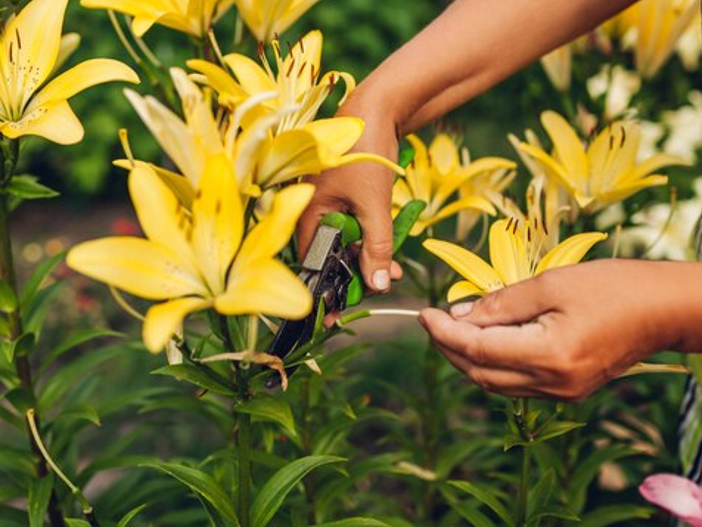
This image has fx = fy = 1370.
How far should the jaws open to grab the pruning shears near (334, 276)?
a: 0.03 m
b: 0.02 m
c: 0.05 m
c
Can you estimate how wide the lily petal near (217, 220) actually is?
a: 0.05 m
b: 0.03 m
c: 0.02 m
b
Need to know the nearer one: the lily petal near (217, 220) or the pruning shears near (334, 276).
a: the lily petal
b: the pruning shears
a
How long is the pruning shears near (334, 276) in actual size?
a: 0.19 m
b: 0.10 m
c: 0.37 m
a
